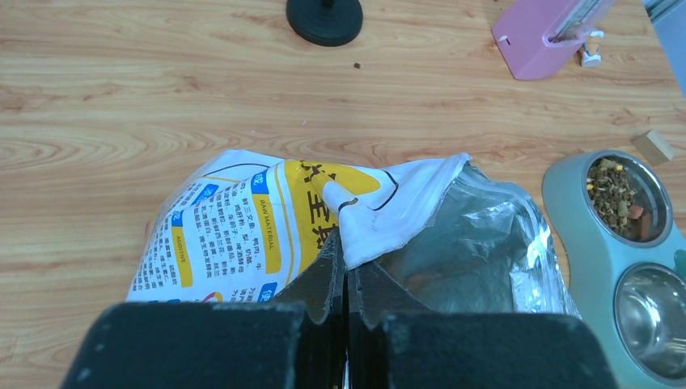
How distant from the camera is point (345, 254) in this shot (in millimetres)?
116

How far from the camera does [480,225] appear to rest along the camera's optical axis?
0.648 feet

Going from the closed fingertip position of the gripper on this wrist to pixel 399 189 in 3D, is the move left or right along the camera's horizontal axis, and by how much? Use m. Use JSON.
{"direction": "right", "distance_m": 0.024}

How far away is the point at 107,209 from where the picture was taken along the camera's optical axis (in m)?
0.36

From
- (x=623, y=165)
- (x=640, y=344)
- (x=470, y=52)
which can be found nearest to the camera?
(x=640, y=344)

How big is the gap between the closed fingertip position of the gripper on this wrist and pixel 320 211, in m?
0.02

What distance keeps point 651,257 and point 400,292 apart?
0.49 metres

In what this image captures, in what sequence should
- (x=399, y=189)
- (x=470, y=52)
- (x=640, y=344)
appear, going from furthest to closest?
(x=470, y=52)
(x=640, y=344)
(x=399, y=189)

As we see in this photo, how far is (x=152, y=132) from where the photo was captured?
1.305 ft

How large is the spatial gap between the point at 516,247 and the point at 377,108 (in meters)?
0.32

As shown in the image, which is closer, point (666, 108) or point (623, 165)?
point (623, 165)

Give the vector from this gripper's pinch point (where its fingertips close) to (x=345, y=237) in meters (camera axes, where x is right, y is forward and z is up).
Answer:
(0.000, -0.025, 0.003)

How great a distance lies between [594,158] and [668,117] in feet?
0.90

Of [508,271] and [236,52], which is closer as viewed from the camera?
[508,271]

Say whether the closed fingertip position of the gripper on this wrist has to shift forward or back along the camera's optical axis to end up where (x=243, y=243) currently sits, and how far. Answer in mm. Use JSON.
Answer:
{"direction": "forward", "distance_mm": 19}

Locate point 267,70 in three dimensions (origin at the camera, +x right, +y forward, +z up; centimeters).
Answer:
(-10.7, 45.5, 16.6)

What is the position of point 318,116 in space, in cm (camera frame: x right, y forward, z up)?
(-4.0, 44.9, 10.5)

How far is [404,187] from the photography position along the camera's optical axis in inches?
6.31

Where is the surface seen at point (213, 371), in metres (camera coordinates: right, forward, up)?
(-0.012, 0.031, -0.015)

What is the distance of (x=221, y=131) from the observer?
0.41 metres

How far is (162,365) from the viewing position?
31 mm

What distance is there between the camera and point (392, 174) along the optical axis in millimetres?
173

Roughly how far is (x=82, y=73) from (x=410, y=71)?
16.26 inches

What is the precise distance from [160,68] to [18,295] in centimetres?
28.0

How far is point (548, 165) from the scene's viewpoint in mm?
503

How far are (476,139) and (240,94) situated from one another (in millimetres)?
323

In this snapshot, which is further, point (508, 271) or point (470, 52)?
point (470, 52)
